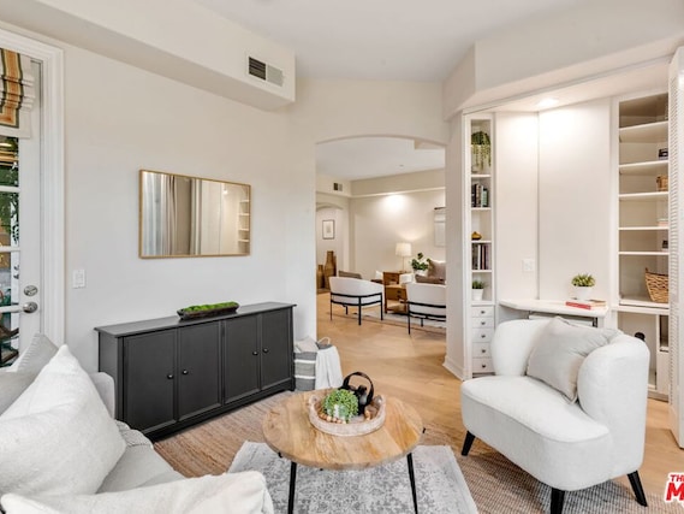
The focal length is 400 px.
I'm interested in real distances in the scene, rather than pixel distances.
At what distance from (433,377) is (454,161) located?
2168mm

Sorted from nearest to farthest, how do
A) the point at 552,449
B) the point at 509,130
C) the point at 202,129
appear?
the point at 552,449 < the point at 202,129 < the point at 509,130

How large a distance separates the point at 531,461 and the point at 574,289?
7.14ft

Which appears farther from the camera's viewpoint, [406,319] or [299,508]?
[406,319]

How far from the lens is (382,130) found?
4.11m

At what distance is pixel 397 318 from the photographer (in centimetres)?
708

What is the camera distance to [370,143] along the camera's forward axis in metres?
6.41

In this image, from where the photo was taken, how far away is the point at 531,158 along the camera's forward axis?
3.84 meters

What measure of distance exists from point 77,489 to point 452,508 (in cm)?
164

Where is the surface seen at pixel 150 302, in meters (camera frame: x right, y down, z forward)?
(-1.43, 0.34, 2.95)

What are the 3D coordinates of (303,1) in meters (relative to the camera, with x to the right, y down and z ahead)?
(-0.27, -1.76, 2.74)

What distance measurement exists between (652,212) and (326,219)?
8552 millimetres

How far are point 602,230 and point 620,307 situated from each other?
672 mm

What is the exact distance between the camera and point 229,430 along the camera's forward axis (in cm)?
278

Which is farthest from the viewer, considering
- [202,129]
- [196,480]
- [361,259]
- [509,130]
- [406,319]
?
[361,259]

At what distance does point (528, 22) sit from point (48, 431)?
12.4ft

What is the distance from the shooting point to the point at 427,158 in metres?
7.64

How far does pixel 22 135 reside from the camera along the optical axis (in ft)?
7.61

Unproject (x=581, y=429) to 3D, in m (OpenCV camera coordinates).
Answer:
(1.11, 0.79, 1.85)

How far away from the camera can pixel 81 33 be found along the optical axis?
2358mm

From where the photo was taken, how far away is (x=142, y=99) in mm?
2851
